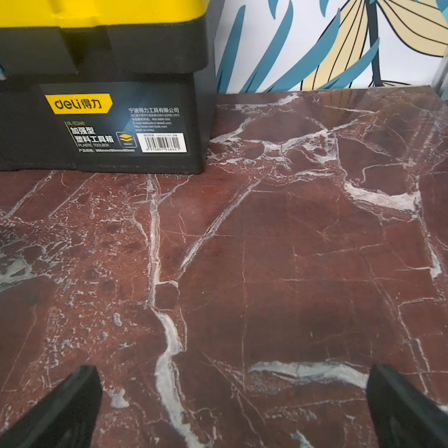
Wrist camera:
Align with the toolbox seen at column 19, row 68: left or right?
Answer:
left
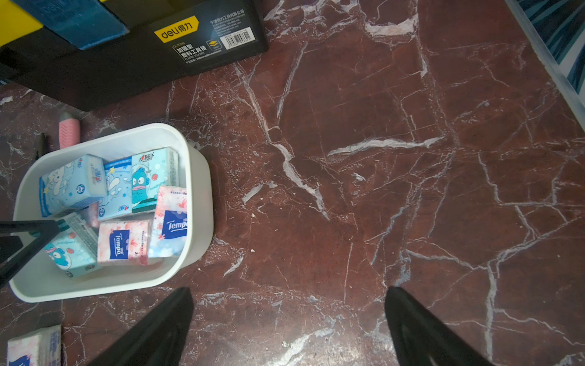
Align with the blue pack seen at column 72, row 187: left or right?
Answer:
left
